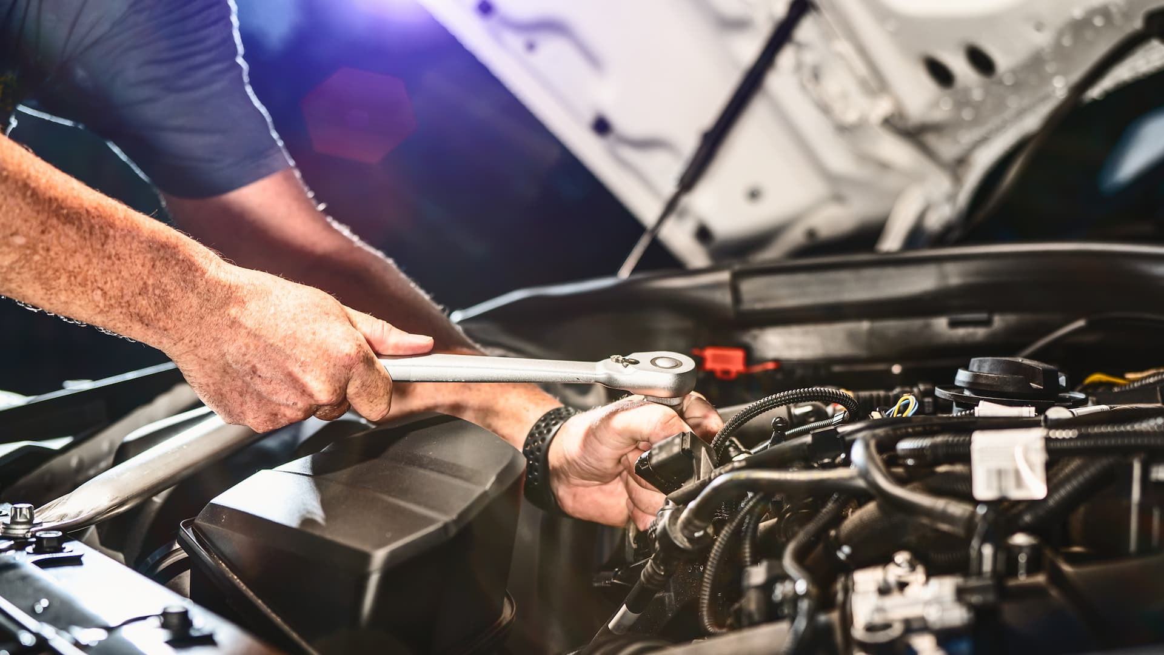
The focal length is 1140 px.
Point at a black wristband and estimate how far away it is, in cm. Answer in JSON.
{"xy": [542, 458], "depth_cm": 81.2}
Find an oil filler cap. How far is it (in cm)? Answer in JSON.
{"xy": [1010, 384], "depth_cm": 60.7}
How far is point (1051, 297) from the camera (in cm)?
90.0
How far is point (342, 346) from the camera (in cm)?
69.3
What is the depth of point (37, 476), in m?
0.787
